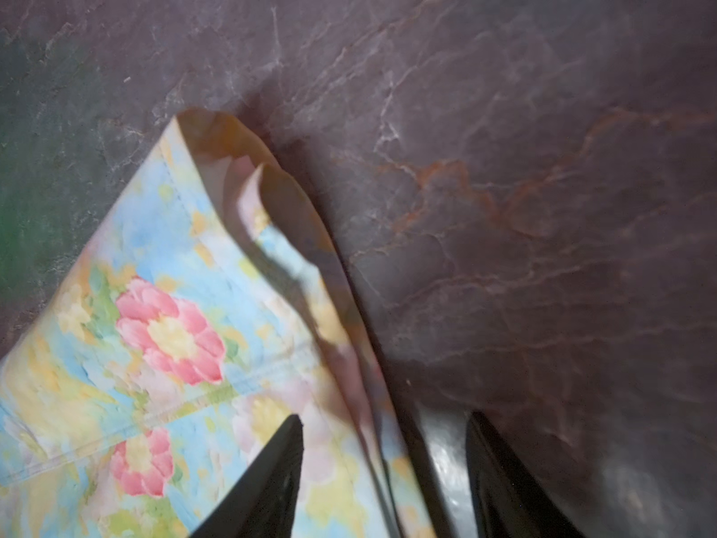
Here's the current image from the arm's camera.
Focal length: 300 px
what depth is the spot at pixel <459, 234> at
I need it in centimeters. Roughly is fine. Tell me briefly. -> The spot at pixel <459, 234> appears at a camera distance of 9 centimeters.
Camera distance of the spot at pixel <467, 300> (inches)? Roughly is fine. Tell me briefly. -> Relative to the camera, the spot at pixel <467, 300> sits at a depth of 4 inches.
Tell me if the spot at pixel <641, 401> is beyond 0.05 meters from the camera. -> Yes.
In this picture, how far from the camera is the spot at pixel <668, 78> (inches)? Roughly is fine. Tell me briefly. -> The estimated depth of the spot at pixel <668, 78> from the camera is 3 inches.
